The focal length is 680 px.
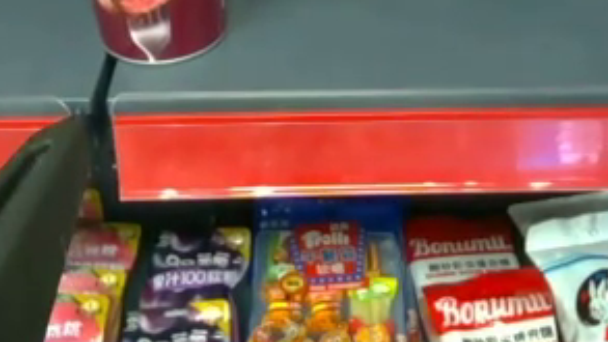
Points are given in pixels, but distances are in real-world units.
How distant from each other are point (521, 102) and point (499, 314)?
40.9 centimetres

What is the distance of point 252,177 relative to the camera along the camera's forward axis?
0.31 meters

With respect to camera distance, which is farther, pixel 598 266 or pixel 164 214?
pixel 164 214

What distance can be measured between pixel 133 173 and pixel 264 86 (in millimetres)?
72

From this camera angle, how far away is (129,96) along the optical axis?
1.013ft

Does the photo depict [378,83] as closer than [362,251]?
Yes

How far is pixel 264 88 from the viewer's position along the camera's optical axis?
313 millimetres

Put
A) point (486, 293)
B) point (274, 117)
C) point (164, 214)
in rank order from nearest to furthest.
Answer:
point (274, 117)
point (486, 293)
point (164, 214)

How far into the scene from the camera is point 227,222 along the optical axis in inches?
30.77

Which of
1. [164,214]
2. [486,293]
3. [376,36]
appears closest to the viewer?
[376,36]

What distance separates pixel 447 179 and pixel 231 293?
43.7 cm

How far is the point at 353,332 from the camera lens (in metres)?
0.66

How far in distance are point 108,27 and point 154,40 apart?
2.4 cm

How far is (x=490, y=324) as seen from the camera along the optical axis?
2.173ft

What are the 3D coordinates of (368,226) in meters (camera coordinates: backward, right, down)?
(-0.744, 0.073, 0.062)

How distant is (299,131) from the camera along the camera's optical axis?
0.998 ft

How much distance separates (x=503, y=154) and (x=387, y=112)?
5.8 cm

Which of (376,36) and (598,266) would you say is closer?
(376,36)

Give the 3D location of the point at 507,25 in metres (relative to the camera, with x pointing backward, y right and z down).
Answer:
(-0.358, 0.109, -0.077)

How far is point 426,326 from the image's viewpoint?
2.226ft

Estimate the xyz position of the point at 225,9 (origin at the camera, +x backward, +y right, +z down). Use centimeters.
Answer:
(-37.2, -4.2, -8.8)

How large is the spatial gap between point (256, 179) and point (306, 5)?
0.12 metres

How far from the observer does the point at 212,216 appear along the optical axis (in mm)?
785
